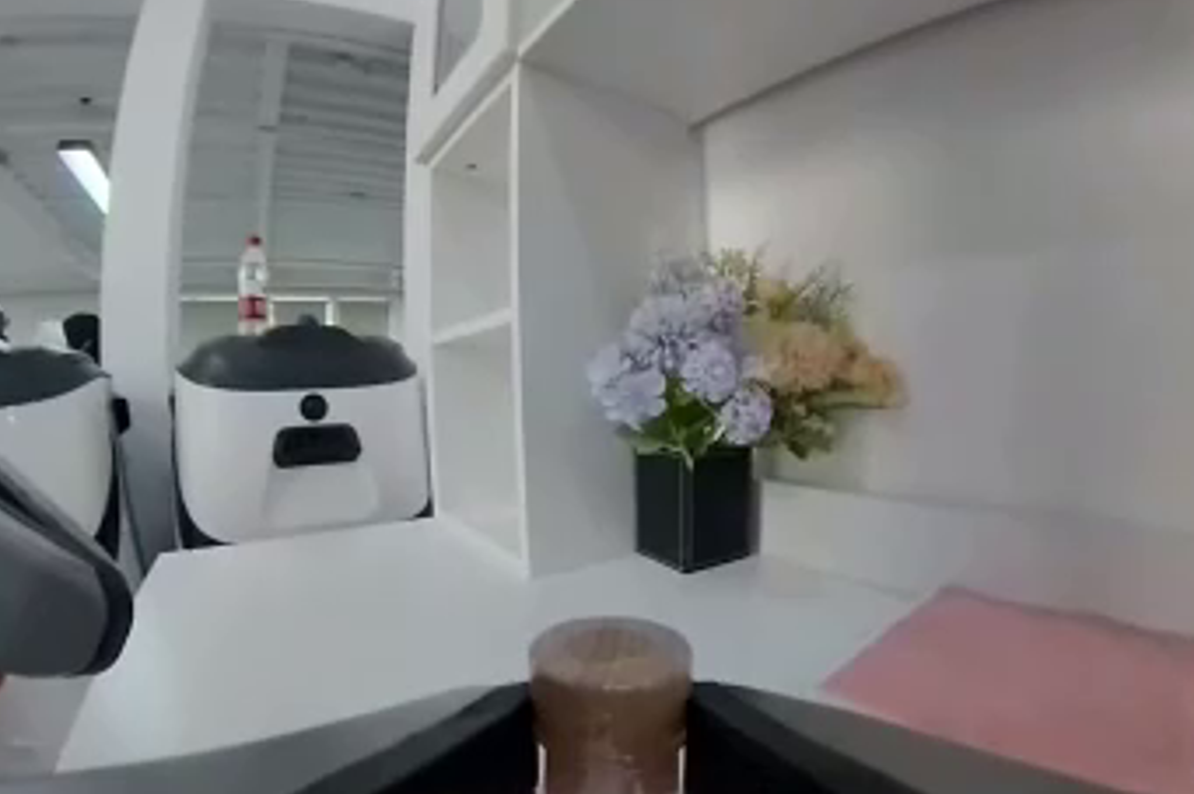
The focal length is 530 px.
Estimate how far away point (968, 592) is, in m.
0.36
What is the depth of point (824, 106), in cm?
45.3
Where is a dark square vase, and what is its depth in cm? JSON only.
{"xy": [695, 505], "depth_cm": 47.6}
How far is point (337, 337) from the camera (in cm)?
96.3
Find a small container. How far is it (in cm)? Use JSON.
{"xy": [607, 764], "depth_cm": 8.5}
